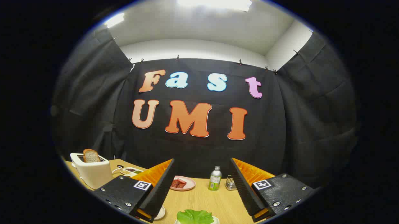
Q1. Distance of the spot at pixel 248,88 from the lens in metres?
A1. 0.948m

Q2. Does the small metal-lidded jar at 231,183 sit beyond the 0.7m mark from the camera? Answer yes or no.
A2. no

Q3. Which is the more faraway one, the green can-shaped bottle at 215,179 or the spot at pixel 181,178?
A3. the spot at pixel 181,178

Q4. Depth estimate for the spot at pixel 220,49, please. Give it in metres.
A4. 1.564m

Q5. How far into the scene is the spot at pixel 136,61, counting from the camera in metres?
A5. 1.374m

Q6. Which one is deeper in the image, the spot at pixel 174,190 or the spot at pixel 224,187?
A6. the spot at pixel 224,187

